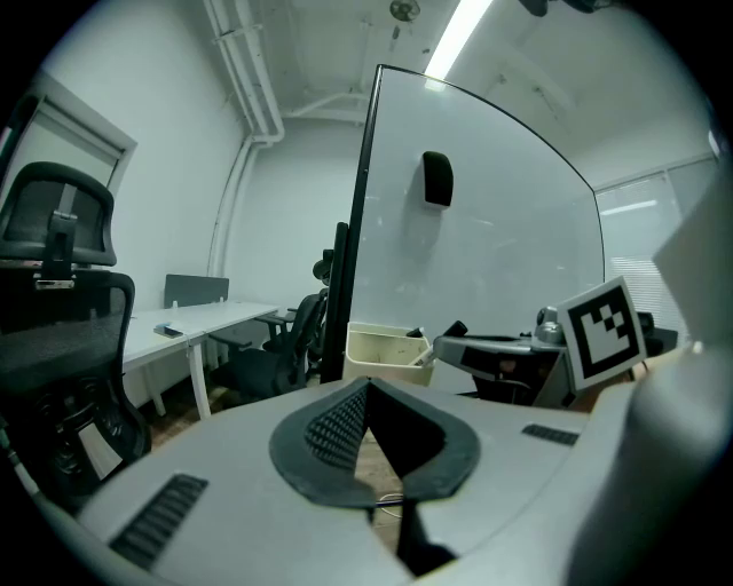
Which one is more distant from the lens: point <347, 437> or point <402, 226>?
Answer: Point <402, 226>
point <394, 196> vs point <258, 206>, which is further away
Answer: Point <258, 206>
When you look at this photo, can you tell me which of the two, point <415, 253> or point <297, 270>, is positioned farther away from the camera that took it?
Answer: Point <297, 270>
